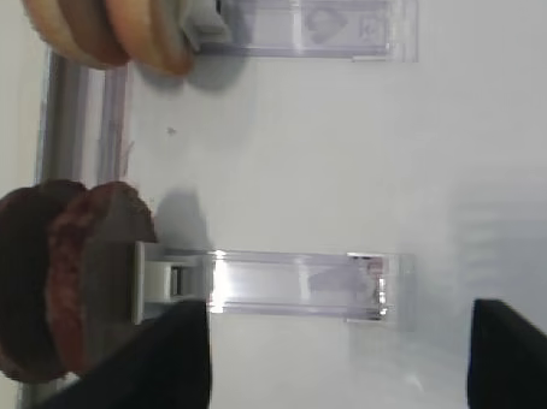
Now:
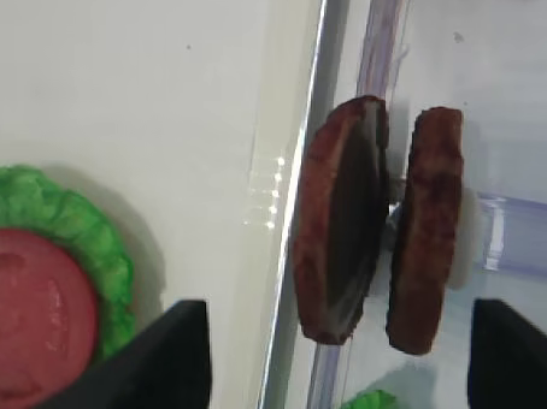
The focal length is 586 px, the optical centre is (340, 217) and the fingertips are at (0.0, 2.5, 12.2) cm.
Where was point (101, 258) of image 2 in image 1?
out of view
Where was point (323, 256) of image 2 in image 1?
out of view
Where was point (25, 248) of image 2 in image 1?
out of view
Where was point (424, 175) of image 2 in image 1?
[56, 228]
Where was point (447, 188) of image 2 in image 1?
[66, 235]
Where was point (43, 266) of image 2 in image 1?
out of view
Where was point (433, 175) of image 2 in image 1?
[59, 227]
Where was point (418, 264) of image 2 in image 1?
[53, 296]
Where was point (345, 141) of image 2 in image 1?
out of view
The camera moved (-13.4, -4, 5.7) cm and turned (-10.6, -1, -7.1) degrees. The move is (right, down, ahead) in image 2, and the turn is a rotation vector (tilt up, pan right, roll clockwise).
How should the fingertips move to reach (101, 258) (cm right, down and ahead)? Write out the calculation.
In image 1: out of view, so can't triangulate
Estimated depth ≈ 25.8 cm
Right of the camera = (x − centre x) × depth ÷ focal length = (101 − 340) × 25.8 ÷ 586 = -10.5 cm
Down from the camera = (y − centre y) × depth ÷ focal length = (258 − 217) × 25.8 ÷ 586 = 1.8 cm
Offset = (right, down, depth) − fingertips = (-10.5, 1.8, 25.8) − (0.0, 2.5, 12.2) = (-10.5, -0.7, 13.6) cm
If I closed now, would that point be between the fingertips? no
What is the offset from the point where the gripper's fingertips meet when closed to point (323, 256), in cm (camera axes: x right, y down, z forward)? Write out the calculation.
In image 1: out of view, so can't triangulate
Estimated depth ≈ 18.3 cm
Right of the camera = (x − centre x) × depth ÷ focal length = (323 − 340) × 18.3 ÷ 586 = -0.5 cm
Down from the camera = (y − centre y) × depth ÷ focal length = (256 − 217) × 18.3 ÷ 586 = 1.2 cm
Offset = (right, down, depth) − fingertips = (-0.5, 1.2, 18.3) − (0.0, 2.5, 12.2) = (-0.5, -1.3, 6.1) cm
If I closed now, would that point be between the fingertips? no
